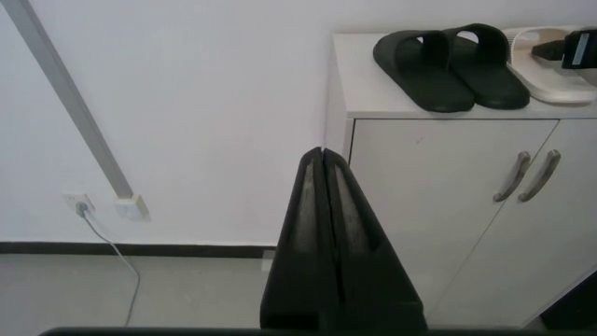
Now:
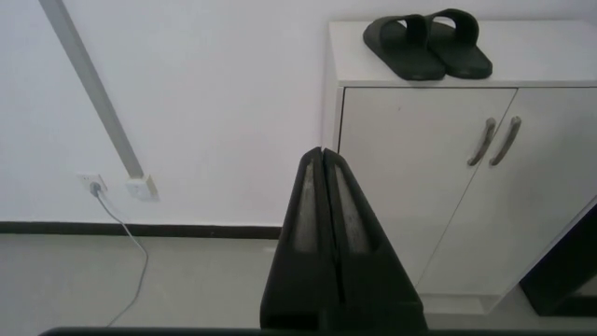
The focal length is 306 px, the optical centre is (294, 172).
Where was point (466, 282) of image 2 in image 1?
[482, 314]
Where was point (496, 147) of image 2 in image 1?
[529, 183]
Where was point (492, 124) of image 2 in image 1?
[525, 158]
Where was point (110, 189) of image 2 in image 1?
[98, 209]
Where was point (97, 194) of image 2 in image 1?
[83, 214]
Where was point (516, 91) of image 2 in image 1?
[557, 122]
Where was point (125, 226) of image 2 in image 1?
[114, 246]
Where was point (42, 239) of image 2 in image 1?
[26, 259]
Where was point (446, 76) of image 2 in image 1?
[475, 105]
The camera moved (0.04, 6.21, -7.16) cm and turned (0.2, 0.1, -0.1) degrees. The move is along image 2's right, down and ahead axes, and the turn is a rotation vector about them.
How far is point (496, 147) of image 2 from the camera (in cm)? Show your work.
Match in image 1: (529, 183)
Lens distortion: small
Without the rotation = (529, 183) rotated by (-0.2, -0.1, 0.1) degrees = (528, 184)
Disparity in y = 184 - 147 = 37 px
Pixels from centre = 184 - 172 = 12 px
Depth = (focal length · move down - pixels from centre · move ahead) / disparity = (306 · 6.21 - 12 · (-7.16)) / 37 = (1900.26 - (-85.92)) / 37 = 1986.18 / 37 = 53.7 cm
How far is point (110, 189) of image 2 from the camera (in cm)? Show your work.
Match in image 1: (98, 209)
Lens distortion: small
Without the rotation = (98, 209) rotated by (-0.2, -0.1, 0.1) degrees = (97, 210)
Disparity in y = 210 - 189 = 21 px
Pixels from centre = 210 - 172 = 38 px
Depth = (focal length · move down - pixels from centre · move ahead) / disparity = (306 · 6.21 - 38 · (-7.16)) / 21 = (1900.26 - (-272.08)) / 21 = 2172.34 / 21 = 103.4 cm
